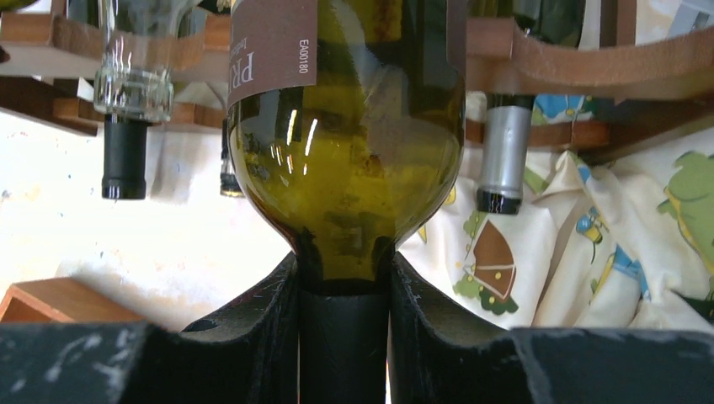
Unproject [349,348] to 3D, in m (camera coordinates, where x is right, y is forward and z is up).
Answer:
(-0.002, 0.108, -0.042)

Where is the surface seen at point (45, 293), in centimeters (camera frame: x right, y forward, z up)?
(-24.0, 27.7, -6.8)

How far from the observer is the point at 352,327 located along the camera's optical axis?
108mm

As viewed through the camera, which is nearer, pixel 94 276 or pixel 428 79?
pixel 428 79

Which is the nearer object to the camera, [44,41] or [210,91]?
[44,41]

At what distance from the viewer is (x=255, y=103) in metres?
0.10

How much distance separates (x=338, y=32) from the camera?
9.2 centimetres

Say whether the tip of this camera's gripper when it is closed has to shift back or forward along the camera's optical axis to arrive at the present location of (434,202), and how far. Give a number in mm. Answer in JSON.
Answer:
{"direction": "back", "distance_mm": 38}

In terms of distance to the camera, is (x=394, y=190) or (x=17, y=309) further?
(x=17, y=309)

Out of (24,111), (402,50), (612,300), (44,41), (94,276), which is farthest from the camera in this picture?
(94,276)

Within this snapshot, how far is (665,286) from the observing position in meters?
0.18

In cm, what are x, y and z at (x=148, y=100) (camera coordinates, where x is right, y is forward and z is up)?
(-9.0, 15.5, 4.5)

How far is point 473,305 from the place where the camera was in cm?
23.4

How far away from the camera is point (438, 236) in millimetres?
242

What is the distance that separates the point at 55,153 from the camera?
32.2 cm

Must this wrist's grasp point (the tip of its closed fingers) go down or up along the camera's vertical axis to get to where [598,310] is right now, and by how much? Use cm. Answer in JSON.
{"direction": "down", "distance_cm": 4.0}

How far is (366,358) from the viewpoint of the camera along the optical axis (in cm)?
10.9

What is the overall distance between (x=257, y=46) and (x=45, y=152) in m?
0.34

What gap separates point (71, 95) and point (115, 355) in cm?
34.1

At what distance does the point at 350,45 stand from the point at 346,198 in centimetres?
3.9

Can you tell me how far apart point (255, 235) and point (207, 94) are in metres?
0.11

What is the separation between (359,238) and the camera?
10.5 cm

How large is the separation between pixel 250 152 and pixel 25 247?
0.34m

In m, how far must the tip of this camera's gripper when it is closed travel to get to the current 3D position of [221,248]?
0.18

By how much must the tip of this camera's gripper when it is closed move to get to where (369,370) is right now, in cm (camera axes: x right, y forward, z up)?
(0.8, -3.9, -3.0)

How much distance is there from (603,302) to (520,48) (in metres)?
0.15

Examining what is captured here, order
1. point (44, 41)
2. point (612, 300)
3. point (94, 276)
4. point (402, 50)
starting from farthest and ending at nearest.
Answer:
point (94, 276) → point (612, 300) → point (44, 41) → point (402, 50)
